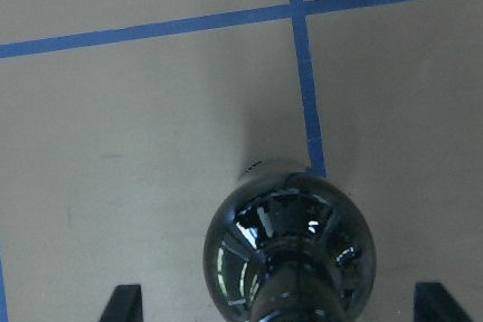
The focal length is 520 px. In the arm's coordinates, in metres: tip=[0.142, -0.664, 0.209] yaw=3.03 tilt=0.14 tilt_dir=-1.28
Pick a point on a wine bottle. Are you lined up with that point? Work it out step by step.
Wine bottle: at (289, 237)
Where the gripper would land: (275, 301)
Error right in the image ≈ 0.005 m
Error up in the image ≈ 0.015 m
Image right, in the arm's axes = (cos(yaw), sin(yaw)) = (cos(3.03), sin(3.03)) = (-0.994, 0.111)
Image up, in the arm's axes = (-sin(yaw), cos(yaw)) = (-0.111, -0.994)
Move = error right × image right + error up × image up = 0.005 × (-0.994, 0.111) + 0.015 × (-0.111, -0.994) = (-0.007, -0.014) m
Target = tip + move = (0.142, -0.664) + (-0.007, -0.014) = (0.135, -0.678) m
Distance to move = √((-0.007)² + (-0.014)²) = 0.016 m
Lined up (within 0.02 m)? 0.016 < 0.02, so yes
